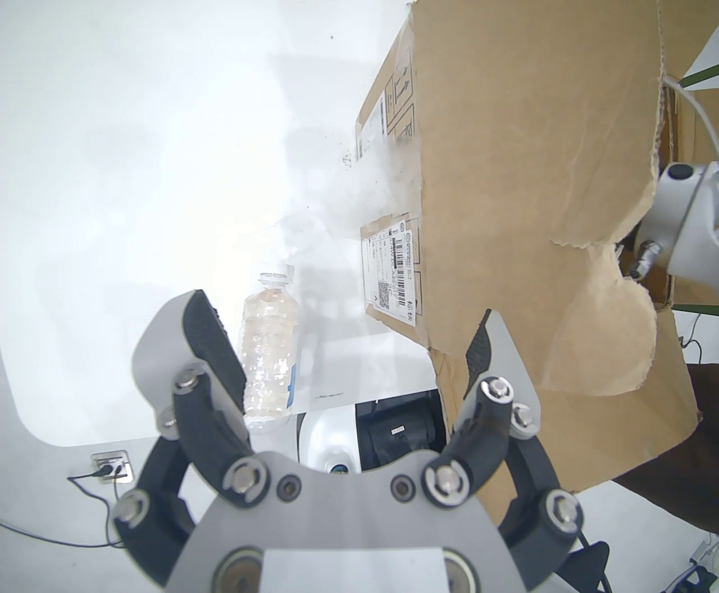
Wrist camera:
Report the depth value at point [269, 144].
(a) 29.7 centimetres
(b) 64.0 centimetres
a
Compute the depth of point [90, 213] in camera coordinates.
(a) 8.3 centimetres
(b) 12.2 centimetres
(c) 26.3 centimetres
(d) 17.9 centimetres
c
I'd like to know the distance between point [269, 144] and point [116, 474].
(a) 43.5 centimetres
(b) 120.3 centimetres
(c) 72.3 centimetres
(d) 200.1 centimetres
b
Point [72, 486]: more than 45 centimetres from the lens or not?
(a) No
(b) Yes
b
